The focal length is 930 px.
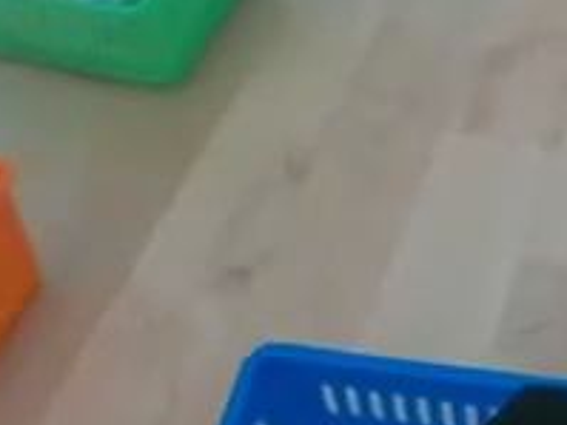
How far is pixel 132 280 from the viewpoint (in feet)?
1.199

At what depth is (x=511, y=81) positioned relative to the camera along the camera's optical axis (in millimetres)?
376

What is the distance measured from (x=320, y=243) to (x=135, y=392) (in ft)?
0.269

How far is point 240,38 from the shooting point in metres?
0.431

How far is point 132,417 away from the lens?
0.331 m

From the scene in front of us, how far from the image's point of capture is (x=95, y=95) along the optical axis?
429mm

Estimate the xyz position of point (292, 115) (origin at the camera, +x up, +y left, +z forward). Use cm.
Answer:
(4.0, -0.5, 39.5)

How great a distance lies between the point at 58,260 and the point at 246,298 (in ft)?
0.254

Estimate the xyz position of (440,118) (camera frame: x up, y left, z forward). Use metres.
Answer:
(0.038, -0.063, 0.374)

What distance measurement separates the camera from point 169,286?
0.360 metres

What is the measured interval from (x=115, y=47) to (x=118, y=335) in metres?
0.121

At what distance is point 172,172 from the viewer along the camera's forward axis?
39.3cm

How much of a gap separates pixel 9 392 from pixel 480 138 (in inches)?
7.56

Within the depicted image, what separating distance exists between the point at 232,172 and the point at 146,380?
91 millimetres

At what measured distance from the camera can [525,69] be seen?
1.243 feet

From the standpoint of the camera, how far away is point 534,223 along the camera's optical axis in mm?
333

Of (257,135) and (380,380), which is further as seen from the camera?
(257,135)

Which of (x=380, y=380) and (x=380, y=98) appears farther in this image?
(x=380, y=98)

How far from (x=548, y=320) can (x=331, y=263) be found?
0.083m

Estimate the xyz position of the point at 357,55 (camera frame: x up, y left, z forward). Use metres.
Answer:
(0.068, -0.033, 0.407)
